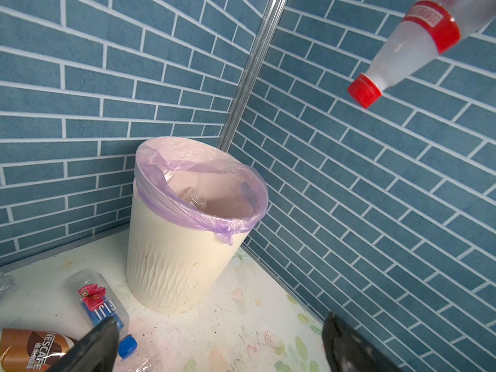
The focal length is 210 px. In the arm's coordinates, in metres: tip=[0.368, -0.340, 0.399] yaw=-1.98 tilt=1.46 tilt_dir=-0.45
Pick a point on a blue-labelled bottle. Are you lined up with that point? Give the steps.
Blue-labelled bottle: at (100, 303)
Going straight down, the gripper lands: below the picture
Offset right in the picture: about -0.107 m
Offset up in the picture: about 0.187 m
Picture right, in the arm's axes = (cos(yaw), sin(yaw)) = (cos(-1.98), sin(-1.98)) = (-0.398, -0.917)
Picture up, in the arm's axes = (-sin(yaw), cos(yaw)) = (0.917, -0.398)
Move = offset right * picture right + offset up * picture up = -0.107 * (-0.398, -0.917) + 0.187 * (0.917, -0.398) = (0.214, 0.024) m
Target = tip + move = (0.368, -0.340) + (0.214, 0.024) = (0.582, -0.316) m
Distance to move = sqrt(0.214^2 + 0.024^2) = 0.215 m
Lined up (within 0.02 m)? 0.215 >= 0.02, so no
